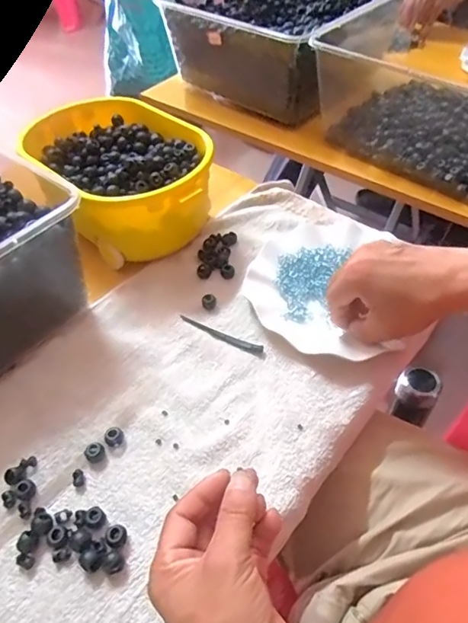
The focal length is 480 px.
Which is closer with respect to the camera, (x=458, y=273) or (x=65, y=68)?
(x=458, y=273)

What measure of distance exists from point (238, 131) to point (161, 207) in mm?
347

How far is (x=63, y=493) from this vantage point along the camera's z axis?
0.384m

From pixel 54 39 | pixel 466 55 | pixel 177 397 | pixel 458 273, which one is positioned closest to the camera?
pixel 458 273

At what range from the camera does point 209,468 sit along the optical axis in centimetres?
39.0

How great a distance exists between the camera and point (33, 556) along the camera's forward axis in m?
0.350

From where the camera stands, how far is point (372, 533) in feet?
1.348

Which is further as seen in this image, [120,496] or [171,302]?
[171,302]

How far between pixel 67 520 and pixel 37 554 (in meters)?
0.029

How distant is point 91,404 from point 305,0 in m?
0.767

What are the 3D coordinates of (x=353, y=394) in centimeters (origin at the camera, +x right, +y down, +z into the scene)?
(10.7, 7.5, 43.2)

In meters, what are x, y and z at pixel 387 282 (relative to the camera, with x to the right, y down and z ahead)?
(0.126, -0.024, 0.396)

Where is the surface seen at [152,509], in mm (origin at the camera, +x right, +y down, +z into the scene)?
(-63, 154, 373)

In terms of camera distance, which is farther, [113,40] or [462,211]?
[113,40]

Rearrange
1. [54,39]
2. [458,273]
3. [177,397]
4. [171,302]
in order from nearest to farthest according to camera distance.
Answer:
[458,273]
[177,397]
[171,302]
[54,39]

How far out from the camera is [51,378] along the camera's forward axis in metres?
0.456

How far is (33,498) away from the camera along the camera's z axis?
378 mm

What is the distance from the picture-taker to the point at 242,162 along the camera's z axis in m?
1.361

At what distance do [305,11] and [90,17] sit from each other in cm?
196.5

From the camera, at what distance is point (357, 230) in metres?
0.544

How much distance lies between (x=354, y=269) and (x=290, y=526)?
21.0 centimetres

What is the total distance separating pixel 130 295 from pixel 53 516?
233mm

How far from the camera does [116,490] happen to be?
386 millimetres
